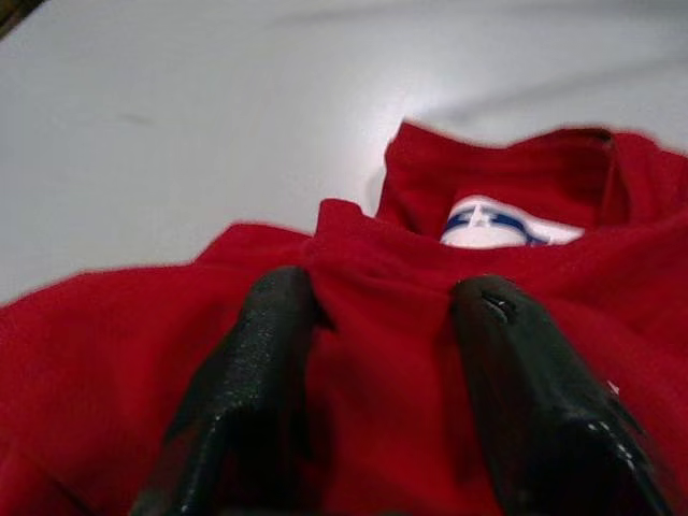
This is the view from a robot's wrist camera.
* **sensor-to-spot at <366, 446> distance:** 8 cm
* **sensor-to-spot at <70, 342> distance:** 9 cm
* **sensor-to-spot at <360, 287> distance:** 10 cm
